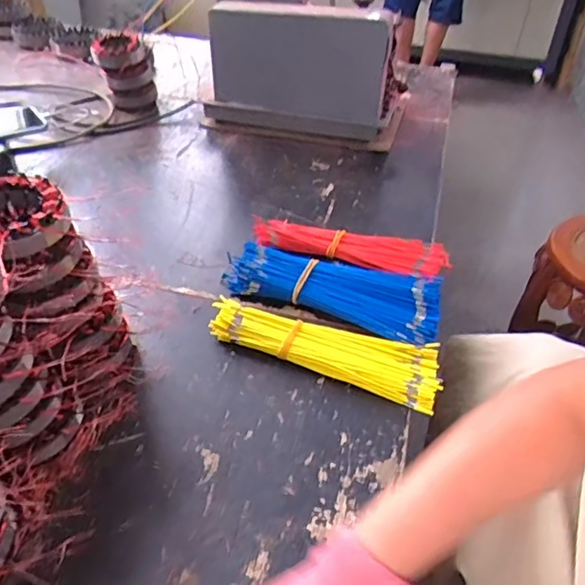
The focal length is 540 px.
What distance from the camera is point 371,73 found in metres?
0.904

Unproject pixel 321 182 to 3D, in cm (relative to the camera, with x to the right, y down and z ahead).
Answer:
(4.5, -16.9, 83.3)

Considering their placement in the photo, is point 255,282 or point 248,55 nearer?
point 255,282

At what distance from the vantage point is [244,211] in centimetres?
76.8

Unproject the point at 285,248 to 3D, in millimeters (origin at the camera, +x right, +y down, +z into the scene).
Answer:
(-9, -56, 692)

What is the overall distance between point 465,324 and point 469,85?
1.607 meters

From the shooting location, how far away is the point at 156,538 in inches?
16.64

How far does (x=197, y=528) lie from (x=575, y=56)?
2.650 metres

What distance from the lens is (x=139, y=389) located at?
52.9cm

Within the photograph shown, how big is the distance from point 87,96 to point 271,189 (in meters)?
0.482

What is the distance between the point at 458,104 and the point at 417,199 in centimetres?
183.6

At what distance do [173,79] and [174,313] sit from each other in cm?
78.4

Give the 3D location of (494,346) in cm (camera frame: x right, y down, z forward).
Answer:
(22.8, 6.1, 60.0)

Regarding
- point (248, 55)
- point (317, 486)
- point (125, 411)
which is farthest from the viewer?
point (248, 55)

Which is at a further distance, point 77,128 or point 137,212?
point 77,128

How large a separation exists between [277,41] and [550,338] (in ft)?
2.137

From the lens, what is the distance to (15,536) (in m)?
0.423

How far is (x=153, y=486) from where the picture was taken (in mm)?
459

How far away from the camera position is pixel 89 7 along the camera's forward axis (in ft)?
7.147

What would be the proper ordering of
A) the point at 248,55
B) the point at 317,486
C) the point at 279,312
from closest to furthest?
the point at 317,486 < the point at 279,312 < the point at 248,55

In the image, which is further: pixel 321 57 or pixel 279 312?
pixel 321 57

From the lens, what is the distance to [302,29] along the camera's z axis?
86.1cm

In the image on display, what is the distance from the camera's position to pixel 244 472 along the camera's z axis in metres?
0.465
